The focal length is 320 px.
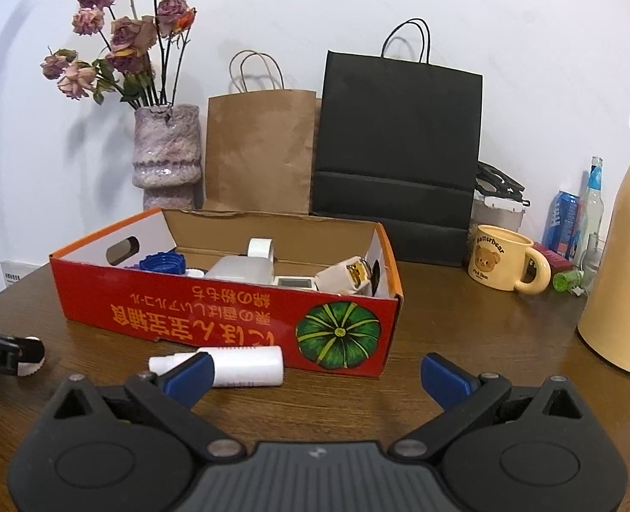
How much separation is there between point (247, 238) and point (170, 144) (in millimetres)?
229

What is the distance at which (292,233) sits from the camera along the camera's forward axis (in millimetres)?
436

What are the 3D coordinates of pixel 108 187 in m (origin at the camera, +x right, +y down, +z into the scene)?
(-0.501, -0.176, 0.639)

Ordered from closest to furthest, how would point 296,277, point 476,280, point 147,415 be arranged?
1. point 147,415
2. point 296,277
3. point 476,280

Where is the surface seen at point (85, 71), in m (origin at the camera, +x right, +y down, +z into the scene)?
(-0.385, -0.322, 0.361)

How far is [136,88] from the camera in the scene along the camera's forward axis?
17.91 inches

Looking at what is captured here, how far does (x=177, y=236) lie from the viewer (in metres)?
0.459

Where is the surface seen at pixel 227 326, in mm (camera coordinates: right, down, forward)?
(-66, 52, 227)

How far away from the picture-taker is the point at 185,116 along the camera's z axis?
48.4 centimetres

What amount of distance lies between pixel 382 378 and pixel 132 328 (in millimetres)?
219

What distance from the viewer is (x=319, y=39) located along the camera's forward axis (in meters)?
0.501

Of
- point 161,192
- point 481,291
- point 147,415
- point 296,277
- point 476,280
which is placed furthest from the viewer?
point 161,192

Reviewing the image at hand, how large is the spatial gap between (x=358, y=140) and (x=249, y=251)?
0.237m

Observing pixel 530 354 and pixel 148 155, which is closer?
pixel 530 354

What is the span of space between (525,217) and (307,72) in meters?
0.535

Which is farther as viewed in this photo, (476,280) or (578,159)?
(578,159)

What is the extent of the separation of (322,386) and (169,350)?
0.436 ft

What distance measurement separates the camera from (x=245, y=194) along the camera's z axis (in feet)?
1.773

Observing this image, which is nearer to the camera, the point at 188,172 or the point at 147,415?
the point at 147,415

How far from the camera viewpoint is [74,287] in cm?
23.9

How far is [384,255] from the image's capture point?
308mm

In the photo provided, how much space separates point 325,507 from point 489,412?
2.10 inches

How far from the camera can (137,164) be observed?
1.599ft
